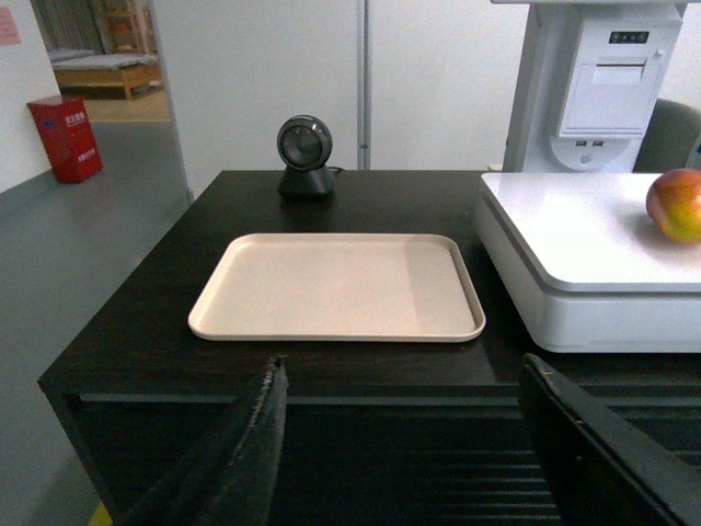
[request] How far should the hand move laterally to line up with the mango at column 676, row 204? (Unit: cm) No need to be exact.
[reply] Right by 28 centimetres.
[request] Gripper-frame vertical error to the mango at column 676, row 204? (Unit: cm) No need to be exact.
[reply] Down by 8 centimetres.
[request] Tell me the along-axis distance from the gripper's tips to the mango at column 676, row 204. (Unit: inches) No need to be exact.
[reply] 12 inches.
